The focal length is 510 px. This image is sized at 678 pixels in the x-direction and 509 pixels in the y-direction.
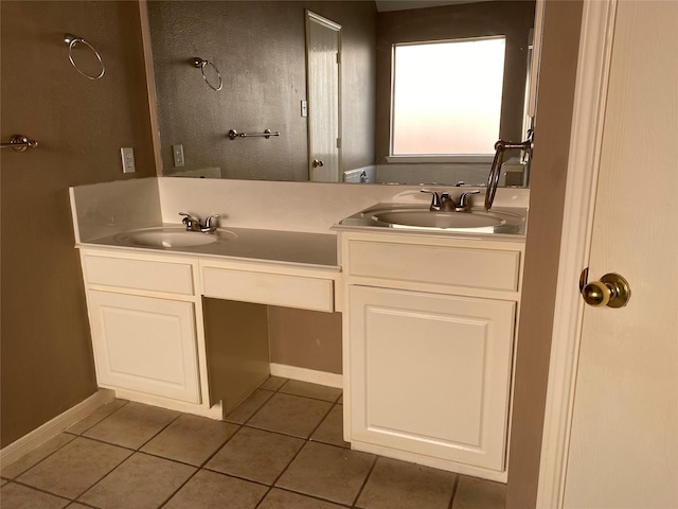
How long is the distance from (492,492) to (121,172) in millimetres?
1892

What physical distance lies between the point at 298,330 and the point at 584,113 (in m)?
1.66

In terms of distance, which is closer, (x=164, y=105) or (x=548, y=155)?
(x=548, y=155)

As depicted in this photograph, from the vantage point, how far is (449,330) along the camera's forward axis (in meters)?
1.58

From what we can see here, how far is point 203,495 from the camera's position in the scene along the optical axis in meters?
1.67

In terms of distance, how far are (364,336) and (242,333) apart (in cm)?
70

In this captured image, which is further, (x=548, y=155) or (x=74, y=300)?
(x=74, y=300)

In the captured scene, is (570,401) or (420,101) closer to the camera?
(570,401)

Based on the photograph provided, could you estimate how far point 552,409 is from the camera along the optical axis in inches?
42.2

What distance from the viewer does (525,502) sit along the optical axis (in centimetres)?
115

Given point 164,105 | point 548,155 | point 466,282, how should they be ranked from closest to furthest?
1. point 548,155
2. point 466,282
3. point 164,105

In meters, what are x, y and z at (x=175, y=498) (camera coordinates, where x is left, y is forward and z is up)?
(0.53, 1.66, -0.79)

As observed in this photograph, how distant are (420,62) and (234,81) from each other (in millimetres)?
813

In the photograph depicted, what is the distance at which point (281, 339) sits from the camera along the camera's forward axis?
2.40 meters

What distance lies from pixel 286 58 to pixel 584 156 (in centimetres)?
153

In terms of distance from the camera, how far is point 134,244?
2004mm

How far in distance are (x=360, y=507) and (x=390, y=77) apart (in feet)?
5.06

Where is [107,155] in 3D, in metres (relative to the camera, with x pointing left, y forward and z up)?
(0.96, 2.12, 0.41)

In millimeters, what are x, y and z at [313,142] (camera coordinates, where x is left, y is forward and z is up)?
(109, 2154, 471)

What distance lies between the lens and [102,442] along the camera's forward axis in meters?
1.96

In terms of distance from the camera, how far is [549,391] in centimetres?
107

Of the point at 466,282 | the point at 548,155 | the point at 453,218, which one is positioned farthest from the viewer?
the point at 453,218

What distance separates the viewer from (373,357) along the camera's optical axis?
1.69 meters
